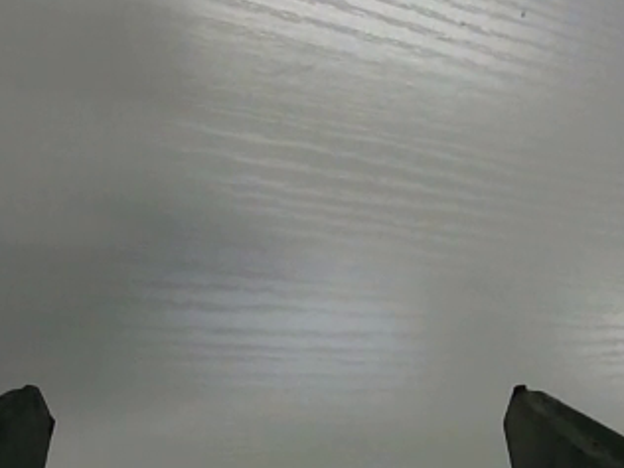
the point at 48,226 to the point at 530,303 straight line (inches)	5.6
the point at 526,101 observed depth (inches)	8.4
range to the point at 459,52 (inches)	7.9
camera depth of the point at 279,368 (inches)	8.5
